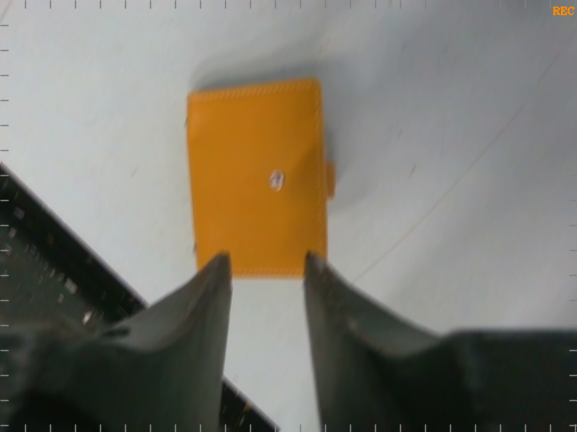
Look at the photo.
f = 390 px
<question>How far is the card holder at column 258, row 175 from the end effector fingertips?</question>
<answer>The gap is 2.8 inches.</answer>
